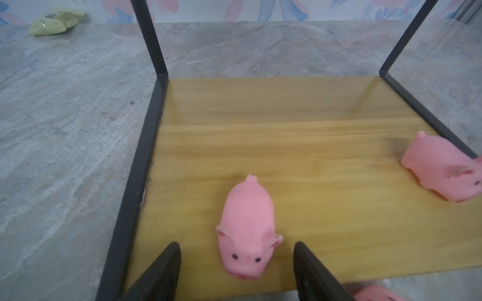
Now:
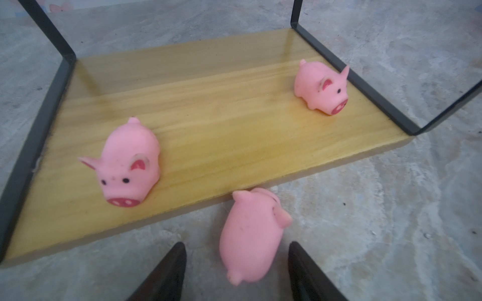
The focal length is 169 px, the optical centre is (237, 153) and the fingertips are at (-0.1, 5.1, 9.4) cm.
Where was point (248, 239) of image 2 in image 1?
out of view
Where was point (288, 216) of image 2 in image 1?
out of view
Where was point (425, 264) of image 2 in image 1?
out of view
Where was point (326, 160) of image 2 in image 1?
[456, 265]
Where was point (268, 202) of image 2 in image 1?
out of view
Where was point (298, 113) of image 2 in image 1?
[409, 189]
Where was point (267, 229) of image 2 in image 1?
out of view
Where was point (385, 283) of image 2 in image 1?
out of view
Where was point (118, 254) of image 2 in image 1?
out of view
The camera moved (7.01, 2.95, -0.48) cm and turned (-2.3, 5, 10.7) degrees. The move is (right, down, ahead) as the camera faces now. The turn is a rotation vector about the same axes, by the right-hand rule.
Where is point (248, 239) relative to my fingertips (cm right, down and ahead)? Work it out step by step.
In image 1: out of view, so can't triangulate
Estimated depth ≈ 8.2 cm
Right of the camera ≈ 0.6 cm
Down from the camera ≈ 3.9 cm
Offset = (right, down, depth) - fingertips = (0.6, 3.9, 8.2) - (-0.1, 5.1, 9.4) = (0.7, -1.2, -1.2) cm
Between the fingers? maybe
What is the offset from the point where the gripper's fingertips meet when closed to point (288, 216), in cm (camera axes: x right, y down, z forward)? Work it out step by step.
In image 1: out of view, so can't triangulate
Estimated depth ≈ 8.6 cm
Right of the camera ≈ 2.6 cm
Down from the camera ≈ 3.0 cm
Offset = (right, down, depth) - fingertips = (2.6, 3.0, 8.6) - (-0.1, 5.1, 9.4) = (2.7, -2.1, -0.8) cm
Between the fingers? no
